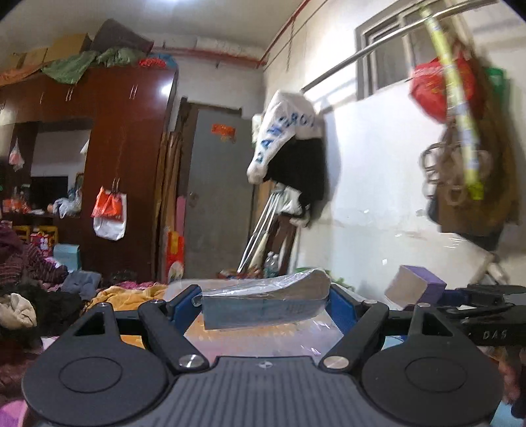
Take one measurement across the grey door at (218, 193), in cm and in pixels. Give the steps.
True size ~ 76.8 cm
Opposite edges: (186, 192), (252, 196)
Size in pixels = sqrt((252 - 186)**2 + (196 - 192)**2) = 66 px
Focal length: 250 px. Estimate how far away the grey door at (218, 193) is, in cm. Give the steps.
Depth = focal length * true size / size in pixels = 250 * 76.8 / 66 = 290.9 cm
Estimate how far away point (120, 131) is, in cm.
195.0
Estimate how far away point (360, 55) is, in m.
0.887
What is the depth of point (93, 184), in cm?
193.3
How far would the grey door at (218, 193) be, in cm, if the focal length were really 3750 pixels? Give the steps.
Depth = focal length * true size / size in pixels = 3750 * 76.8 / 66 = 4363.6 cm
